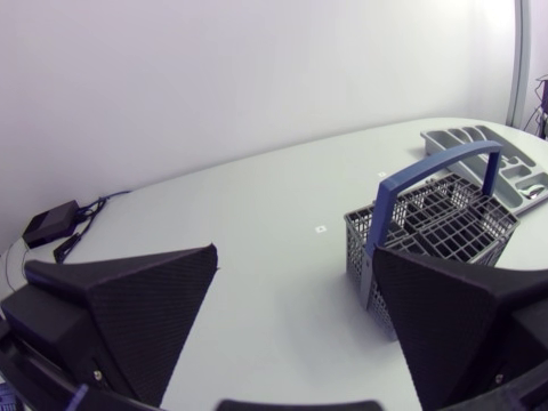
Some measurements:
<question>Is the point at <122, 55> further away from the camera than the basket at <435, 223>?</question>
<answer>Yep.</answer>
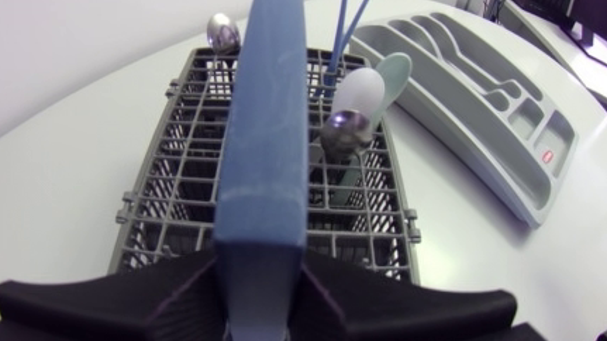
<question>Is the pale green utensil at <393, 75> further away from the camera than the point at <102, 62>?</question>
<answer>Nope.</answer>
